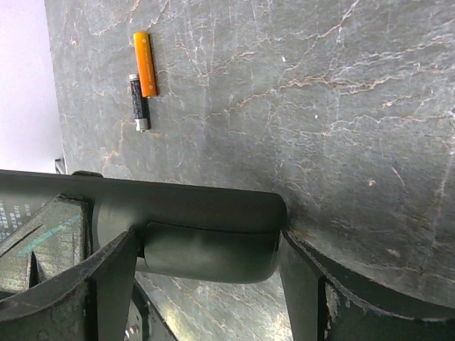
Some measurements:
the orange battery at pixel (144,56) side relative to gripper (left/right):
Left
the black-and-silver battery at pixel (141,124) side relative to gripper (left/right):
Left
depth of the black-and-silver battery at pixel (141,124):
10.3 inches
